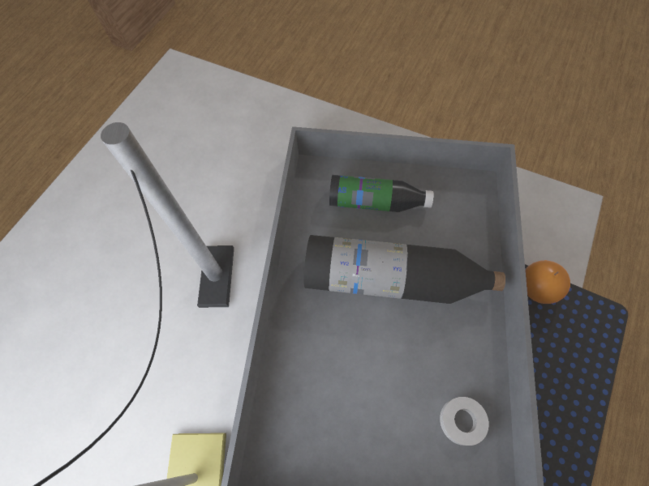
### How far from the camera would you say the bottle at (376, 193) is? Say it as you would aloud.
seventy-four centimetres

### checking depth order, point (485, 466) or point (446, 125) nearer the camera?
point (485, 466)

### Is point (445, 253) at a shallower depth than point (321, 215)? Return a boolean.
true

